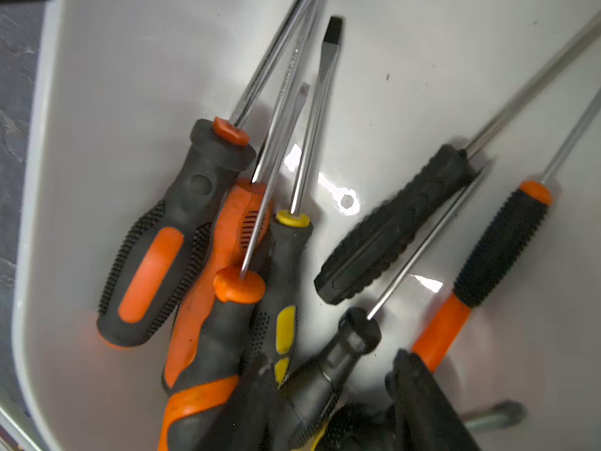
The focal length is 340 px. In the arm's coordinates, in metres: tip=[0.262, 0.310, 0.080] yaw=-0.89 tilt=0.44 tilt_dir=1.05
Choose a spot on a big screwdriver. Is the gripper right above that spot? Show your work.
Big screwdriver: at (372, 245)
Spot straight below the gripper: (350, 315)
Gap right in the picture ~ 0.008 m
Gap up in the picture ~ 0.028 m
Picture right, in the arm's axes = (cos(yaw), sin(yaw)) = (cos(-0.89), sin(-0.89)) = (0.629, -0.777)
Picture up, in the arm's axes = (-sin(yaw), cos(yaw)) = (0.777, 0.629)
Move = gap right * picture right + gap up * picture up = 0.008 * (0.629, -0.777) + 0.028 * (0.777, 0.629) = (0.027, 0.011) m
Goal = tip + move = (0.262, 0.310) + (0.027, 0.011) = (0.289, 0.321) m
Length of the move = sqrt(0.027**2 + 0.011**2) = 0.029 m
Lined up (within 0.02 m)? 0.029 >= 0.02, so no
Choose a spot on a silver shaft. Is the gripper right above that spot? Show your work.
Silver shaft: at (473, 186)
Spot straight below the gripper: (350, 315)
Gap right in the picture ~ 0.046 m
Gap up in the picture ~ 0.049 m
Picture right, in the arm's axes = (cos(yaw), sin(yaw)) = (cos(-0.89), sin(-0.89)) = (0.629, -0.777)
Picture up, in the arm's axes = (-sin(yaw), cos(yaw)) = (0.777, 0.629)
Move = gap right * picture right + gap up * picture up = 0.046 * (0.629, -0.777) + 0.049 * (0.777, 0.629) = (0.067, -0.005) m
Goal = tip + move = (0.262, 0.310) + (0.067, -0.005) = (0.329, 0.305) m
Length of the move = sqrt(0.067**2 + (-0.005)**2) = 0.067 m
Lined up (within 0.02 m)? 0.067 >= 0.02, so no
